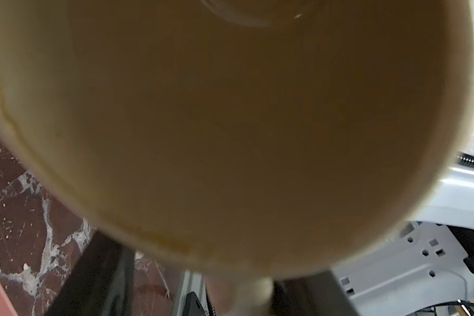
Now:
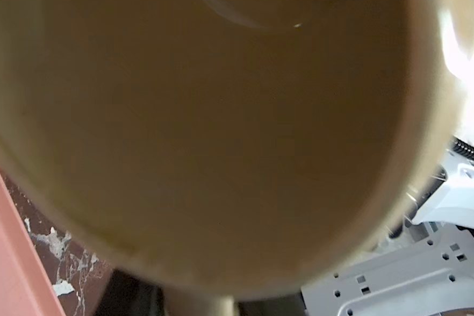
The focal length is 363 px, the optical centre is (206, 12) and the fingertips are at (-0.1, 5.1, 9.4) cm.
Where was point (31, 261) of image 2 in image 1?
[1, 305]
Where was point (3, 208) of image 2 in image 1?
out of view
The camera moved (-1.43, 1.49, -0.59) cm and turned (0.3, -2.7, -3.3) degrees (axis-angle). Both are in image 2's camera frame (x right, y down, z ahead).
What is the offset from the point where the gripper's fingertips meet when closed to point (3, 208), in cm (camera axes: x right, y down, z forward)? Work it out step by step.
Match in image 1: out of view, so can't triangulate
Depth ≈ 26.9 cm
Right of the camera ≈ -15.1 cm
Down from the camera ≈ 13.6 cm
From the fingertips = (right, down, depth) - fingertips = (-15.1, 13.6, 26.9) - (-0.1, 5.1, 9.4) = (-15.0, 8.5, 17.5) cm
Between the fingers? no
